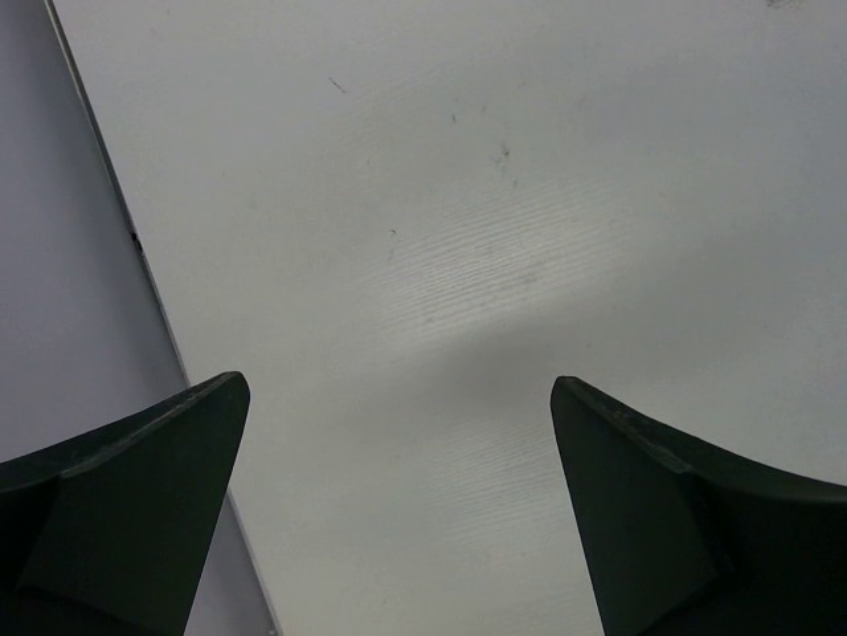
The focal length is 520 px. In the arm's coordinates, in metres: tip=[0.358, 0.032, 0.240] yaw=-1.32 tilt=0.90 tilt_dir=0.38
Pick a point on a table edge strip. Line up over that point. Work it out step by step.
Table edge strip: at (135, 240)
Going straight down, the gripper lands at: (459, 351)
Error right in the image ≈ -0.281 m
Error up in the image ≈ 0.091 m
Image right, in the arm's axes = (cos(yaw), sin(yaw)) = (cos(-1.32), sin(-1.32)) = (0.248, -0.969)
Image up, in the arm's axes = (-sin(yaw), cos(yaw)) = (0.969, 0.248)
Move = error right · image right + error up · image up = -0.281 · (0.248, -0.969) + 0.091 · (0.969, 0.248) = (0.018, 0.295) m
Target = tip + move = (0.358, 0.032) + (0.018, 0.295) = (0.376, 0.327) m
Distance to move = √(0.018² + 0.295²) = 0.296 m
Lined up before moving (within 0.02 m)? 0.296 ≥ 0.02, so no
